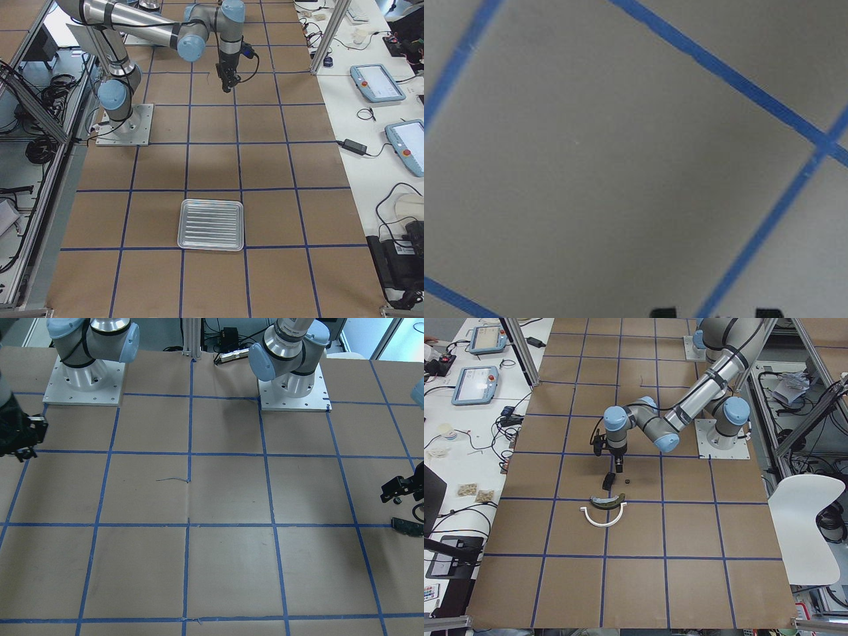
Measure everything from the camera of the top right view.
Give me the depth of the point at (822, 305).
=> 42 centimeters
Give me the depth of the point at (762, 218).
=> 40 centimeters
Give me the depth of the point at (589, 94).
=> 37 centimeters
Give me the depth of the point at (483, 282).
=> 41 centimeters
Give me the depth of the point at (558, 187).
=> 39 centimeters
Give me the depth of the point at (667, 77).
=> 37 centimeters
